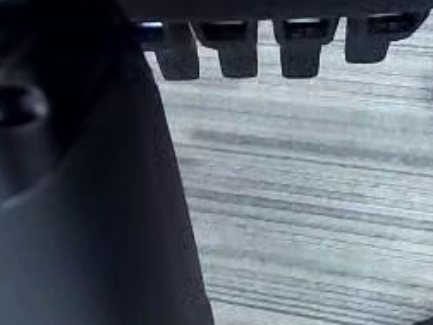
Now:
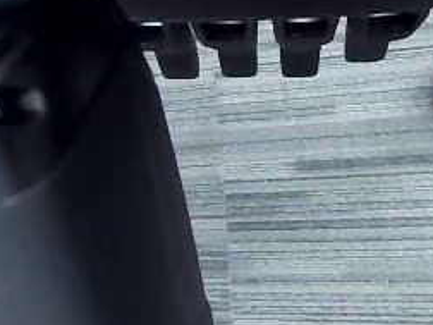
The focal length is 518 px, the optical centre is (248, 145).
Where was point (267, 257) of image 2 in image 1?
hidden
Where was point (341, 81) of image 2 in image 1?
hidden
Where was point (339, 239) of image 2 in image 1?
[221, 212]
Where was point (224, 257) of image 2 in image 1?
hidden
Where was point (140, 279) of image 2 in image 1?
on the gripper
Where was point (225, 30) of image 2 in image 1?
on the gripper
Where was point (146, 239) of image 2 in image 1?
on the gripper
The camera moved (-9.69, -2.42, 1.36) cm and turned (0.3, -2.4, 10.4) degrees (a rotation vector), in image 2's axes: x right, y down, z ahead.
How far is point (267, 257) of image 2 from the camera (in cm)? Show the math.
Match in image 1: hidden, so can't triangulate
Depth by eye ≈ 62.4 cm
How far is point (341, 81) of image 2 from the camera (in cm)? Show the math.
Match in image 1: hidden, so can't triangulate
Depth by eye ≈ 60.0 cm
